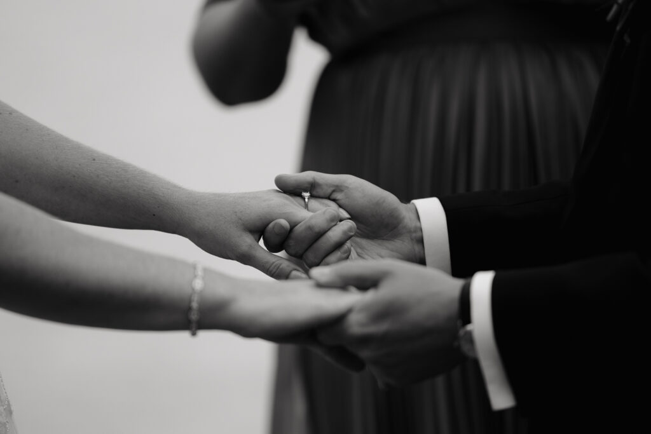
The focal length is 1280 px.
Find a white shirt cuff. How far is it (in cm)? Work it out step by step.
Pixel: (488, 342)
Edges: (477, 272), (501, 409)
Apparent size = √((501 − 477)² + (409 − 272)²) = 139 px
Real size ≈ 10.4 cm
Depth = focal length × real size ÷ apparent size = 1280 × 10.4 ÷ 139 = 95.8 cm
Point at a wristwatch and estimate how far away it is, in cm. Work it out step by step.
Pixel: (465, 323)
Edges: (466, 279), (466, 356)
Apparent size = 356 − 279 = 77 px
Real size ≈ 5.9 cm
Depth = focal length × real size ÷ apparent size = 1280 × 5.9 ÷ 77 = 98.1 cm
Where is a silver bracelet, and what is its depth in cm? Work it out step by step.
Pixel: (195, 298)
Edges: (192, 335), (198, 263)
Apparent size = √((198 − 192)² + (335 − 263)²) = 72 px
Real size ≈ 5.7 cm
Depth = focal length × real size ÷ apparent size = 1280 × 5.7 ÷ 72 = 101.3 cm
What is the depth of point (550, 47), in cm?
132.9
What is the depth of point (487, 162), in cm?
129.8
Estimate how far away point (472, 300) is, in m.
0.960
